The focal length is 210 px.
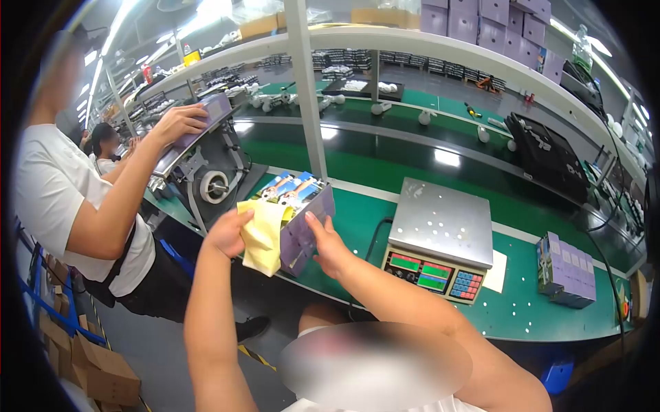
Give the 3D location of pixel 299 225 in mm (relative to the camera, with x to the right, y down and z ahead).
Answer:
(-78, 23, 426)

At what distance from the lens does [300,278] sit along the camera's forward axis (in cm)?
51.4

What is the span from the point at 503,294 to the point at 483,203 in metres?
0.265

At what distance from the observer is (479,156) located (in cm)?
81.4

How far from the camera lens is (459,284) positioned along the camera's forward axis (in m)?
0.425

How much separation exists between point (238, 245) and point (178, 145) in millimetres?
327

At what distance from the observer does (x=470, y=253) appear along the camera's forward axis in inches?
16.43

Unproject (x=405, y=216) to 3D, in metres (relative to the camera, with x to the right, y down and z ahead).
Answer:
(0.165, 0.005, 0.496)

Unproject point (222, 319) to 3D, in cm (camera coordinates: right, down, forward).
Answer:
(-20.1, 18.2, 29.6)

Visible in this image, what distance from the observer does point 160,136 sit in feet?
1.113

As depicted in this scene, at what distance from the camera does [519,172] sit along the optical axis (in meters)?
0.688

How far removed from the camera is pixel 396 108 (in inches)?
41.40

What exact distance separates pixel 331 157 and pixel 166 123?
1.143m

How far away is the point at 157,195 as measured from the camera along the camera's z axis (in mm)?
723

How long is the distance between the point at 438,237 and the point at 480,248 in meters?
0.113

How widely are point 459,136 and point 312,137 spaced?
0.824 metres

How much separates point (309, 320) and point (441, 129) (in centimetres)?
107.3

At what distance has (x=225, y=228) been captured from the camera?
36.6cm
